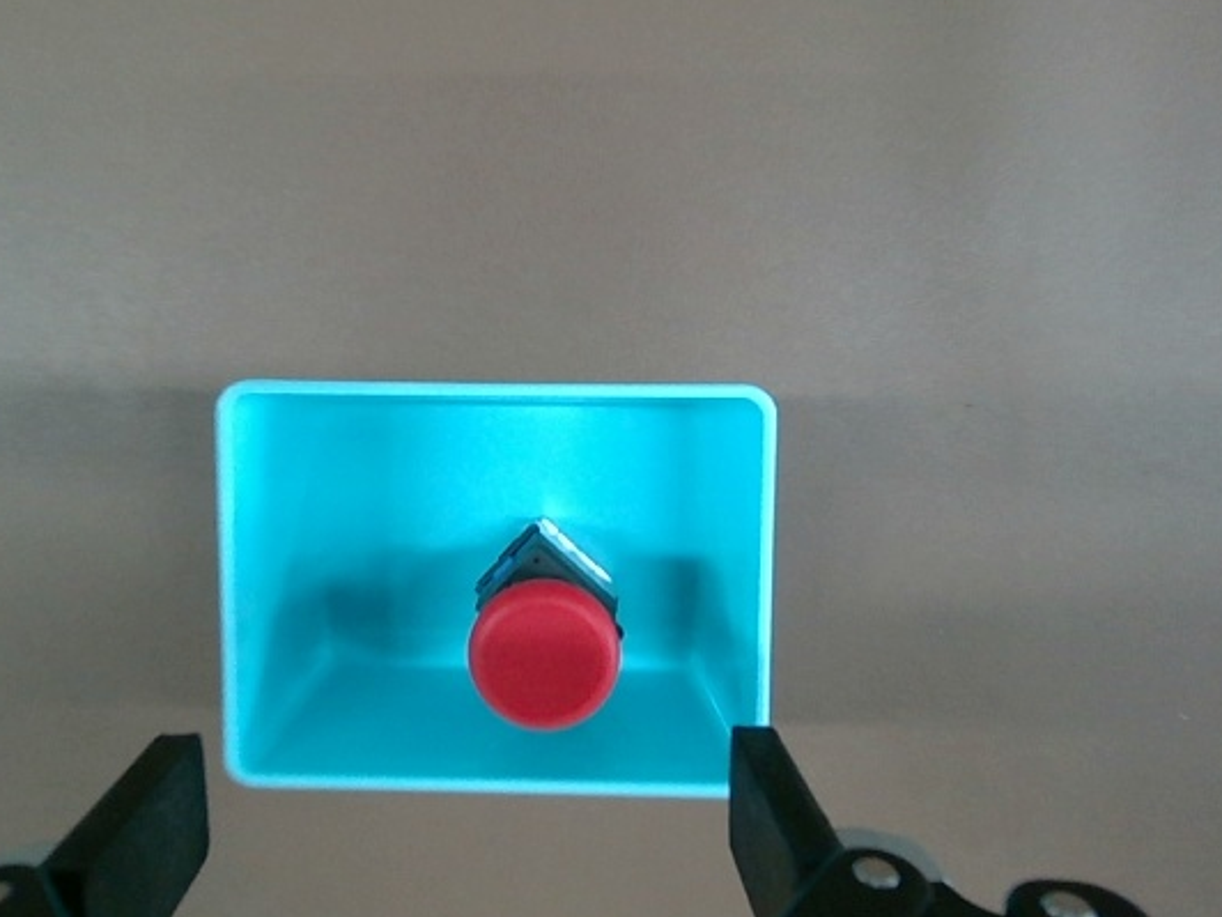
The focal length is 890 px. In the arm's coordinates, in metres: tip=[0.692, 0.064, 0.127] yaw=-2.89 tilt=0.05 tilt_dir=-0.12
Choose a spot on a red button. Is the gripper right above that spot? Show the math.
Red button: at (543, 653)
Spot straight below the gripper: (497, 647)
Gap right in the picture ≈ 0.011 m
Gap up in the picture ≈ -0.002 m
Picture right, in the arm's axes = (cos(yaw), sin(yaw)) = (cos(-2.89), sin(-2.89)) = (-0.969, -0.249)
Picture up, in the arm's axes = (-sin(yaw), cos(yaw)) = (0.249, -0.969)
Move = gap right × picture right + gap up × picture up = 0.011 × (-0.969, -0.249) + (-0.002) × (0.249, -0.969) = (-0.011, -0.001) m
New position = tip + move = (0.692, 0.064) + (-0.011, -0.001) = (0.681, 0.063) m
Distance to move = √((-0.011)² + (-0.001)²) = 0.011 m
Lined up (within 0.02 m)? 0.011 < 0.02, so yes
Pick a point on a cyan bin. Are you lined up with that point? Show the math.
Cyan bin: at (258, 568)
Spot straight below the gripper: (497, 647)
Gap right in the picture ≈ -0.068 m
Gap up in the picture ≈ 0.015 m
Picture right, in the arm's axes = (cos(yaw), sin(yaw)) = (cos(-2.89), sin(-2.89)) = (-0.969, -0.249)
Picture up, in the arm's axes = (-sin(yaw), cos(yaw)) = (0.249, -0.969)
Move = gap right × picture right + gap up × picture up = -0.068 × (-0.969, -0.249) + 0.015 × (0.249, -0.969) = (0.070, 0.002) m
New position = tip + move = (0.692, 0.064) + (0.070, 0.002) = (0.762, 0.066) m
Distance to move = √(0.070² + 0.002²) = 0.070 m
Lined up (within 0.02 m)? 0.070 ≥ 0.02, so no
